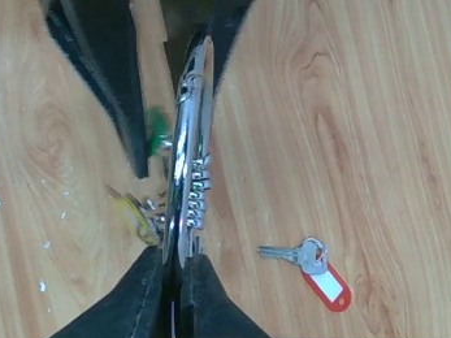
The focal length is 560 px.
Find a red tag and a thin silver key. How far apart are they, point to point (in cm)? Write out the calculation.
Red tag: pixel (332, 289), depth ≈ 40.7 cm
Thin silver key: pixel (306, 255), depth ≈ 40.1 cm
Difference across the image ≈ 3.2 cm
Depth difference = 40.7 - 40.1 = 0.6 cm
Total distance = sqrt(difference across the image^2 + depth difference^2) = sqrt(3.2^2 + 0.6^2) = 3.3 cm
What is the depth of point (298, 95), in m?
0.409
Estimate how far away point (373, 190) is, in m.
0.424
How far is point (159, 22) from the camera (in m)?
0.379
